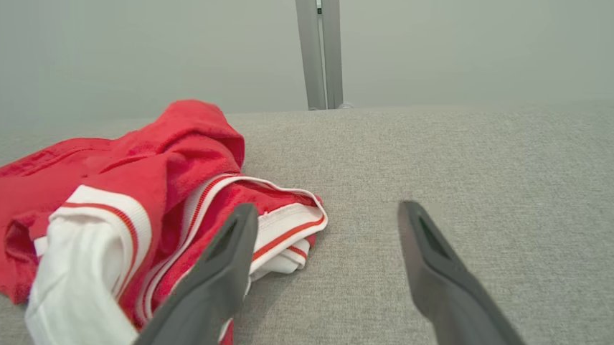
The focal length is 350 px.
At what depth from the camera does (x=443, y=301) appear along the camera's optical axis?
0.075 meters

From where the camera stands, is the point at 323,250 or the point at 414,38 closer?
the point at 323,250

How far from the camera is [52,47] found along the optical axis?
722mm

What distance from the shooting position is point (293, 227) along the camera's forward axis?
0.206 meters

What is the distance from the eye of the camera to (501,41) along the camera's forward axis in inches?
24.70

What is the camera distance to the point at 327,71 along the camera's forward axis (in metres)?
0.703

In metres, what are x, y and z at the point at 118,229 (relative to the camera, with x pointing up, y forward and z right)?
(-0.023, 0.144, -0.077)

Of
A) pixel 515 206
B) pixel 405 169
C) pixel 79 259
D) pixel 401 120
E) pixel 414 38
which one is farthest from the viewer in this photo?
pixel 414 38

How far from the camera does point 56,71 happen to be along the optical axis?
2.459 ft

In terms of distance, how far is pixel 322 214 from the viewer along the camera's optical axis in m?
0.230

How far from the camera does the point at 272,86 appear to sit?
0.723 meters

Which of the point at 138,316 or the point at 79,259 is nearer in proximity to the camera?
the point at 79,259

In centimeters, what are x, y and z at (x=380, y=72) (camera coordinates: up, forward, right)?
(19.4, 68.9, 14.3)

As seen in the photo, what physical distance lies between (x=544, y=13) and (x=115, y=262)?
729mm

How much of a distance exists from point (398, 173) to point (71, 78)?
30.20 inches

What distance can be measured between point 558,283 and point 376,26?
1.827ft

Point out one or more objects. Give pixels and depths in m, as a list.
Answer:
- garment (128, 200): 0.156 m

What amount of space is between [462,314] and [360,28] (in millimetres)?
651
